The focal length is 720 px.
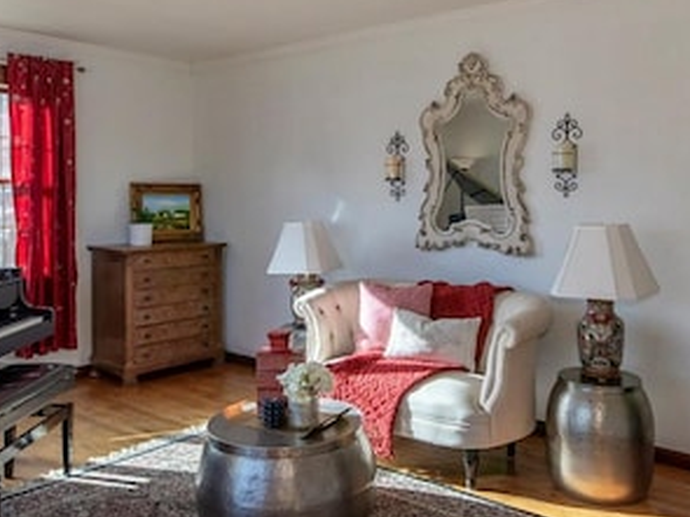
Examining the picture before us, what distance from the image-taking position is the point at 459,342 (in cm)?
379

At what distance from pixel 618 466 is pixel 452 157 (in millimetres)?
2040

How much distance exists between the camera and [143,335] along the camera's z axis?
5334 millimetres

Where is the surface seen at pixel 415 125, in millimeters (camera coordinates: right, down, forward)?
(457, -865, 4539)

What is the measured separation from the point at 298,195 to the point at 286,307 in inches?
33.6

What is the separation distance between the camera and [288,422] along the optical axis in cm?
287

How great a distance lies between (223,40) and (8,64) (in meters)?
1.45

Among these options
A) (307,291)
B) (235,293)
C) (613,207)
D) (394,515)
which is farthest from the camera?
(235,293)

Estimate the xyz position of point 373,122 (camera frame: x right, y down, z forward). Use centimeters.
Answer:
(20, -93, 479)

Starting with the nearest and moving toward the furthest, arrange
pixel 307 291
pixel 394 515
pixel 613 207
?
1. pixel 394 515
2. pixel 613 207
3. pixel 307 291

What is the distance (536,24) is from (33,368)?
3234mm

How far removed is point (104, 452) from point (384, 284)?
178cm

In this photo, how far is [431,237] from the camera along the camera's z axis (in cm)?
451

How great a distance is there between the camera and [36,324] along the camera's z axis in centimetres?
381

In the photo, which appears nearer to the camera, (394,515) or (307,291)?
(394,515)

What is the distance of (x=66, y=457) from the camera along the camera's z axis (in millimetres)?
3575

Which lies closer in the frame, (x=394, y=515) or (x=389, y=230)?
(x=394, y=515)

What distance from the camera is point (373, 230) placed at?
4.87 metres

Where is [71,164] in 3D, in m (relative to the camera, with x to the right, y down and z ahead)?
(-1.96, -0.69, 5.20)

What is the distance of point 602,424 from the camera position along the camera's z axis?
3096mm

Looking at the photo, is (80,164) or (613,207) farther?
(80,164)

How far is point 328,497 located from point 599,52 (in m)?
2.63

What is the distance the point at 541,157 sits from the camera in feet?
13.1
